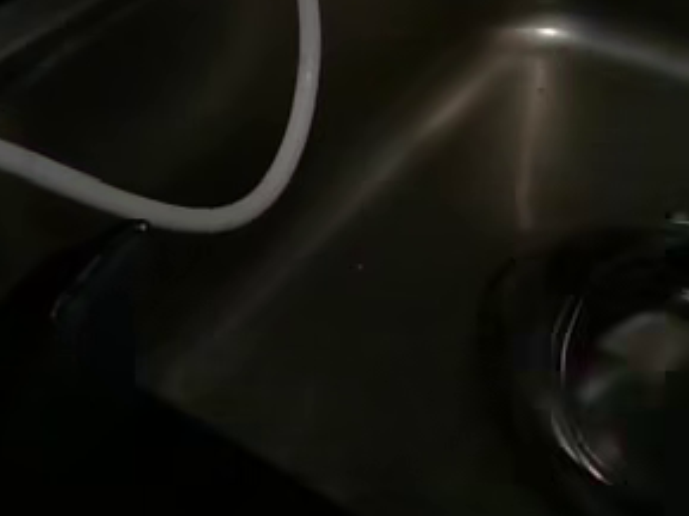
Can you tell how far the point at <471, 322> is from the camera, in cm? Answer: 48.3 cm
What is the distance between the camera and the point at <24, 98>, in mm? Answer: 347 mm
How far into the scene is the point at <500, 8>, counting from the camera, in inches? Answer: 23.9 in
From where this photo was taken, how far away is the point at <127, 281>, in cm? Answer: 10.4 cm
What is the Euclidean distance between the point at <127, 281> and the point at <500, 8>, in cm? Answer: 54.3 cm
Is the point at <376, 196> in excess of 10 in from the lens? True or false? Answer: True
